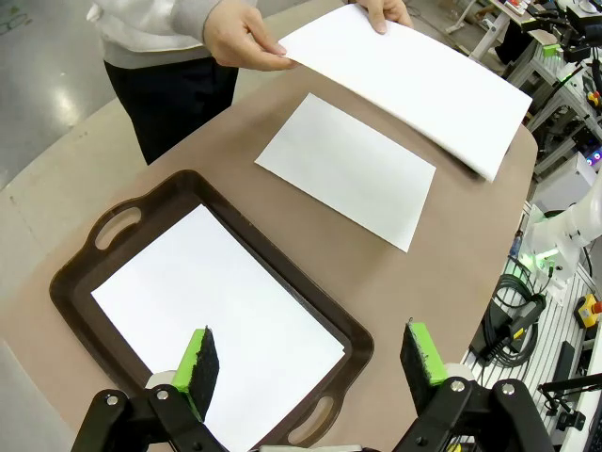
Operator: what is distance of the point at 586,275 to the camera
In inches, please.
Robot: 36.5in
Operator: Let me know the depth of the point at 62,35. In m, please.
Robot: 1.732m
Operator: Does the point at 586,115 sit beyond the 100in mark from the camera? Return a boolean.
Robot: false
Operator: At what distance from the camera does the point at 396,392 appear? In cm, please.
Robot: 46.8cm
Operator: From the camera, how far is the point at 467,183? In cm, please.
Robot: 66.7cm
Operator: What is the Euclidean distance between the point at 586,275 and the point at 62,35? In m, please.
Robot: 3.405m
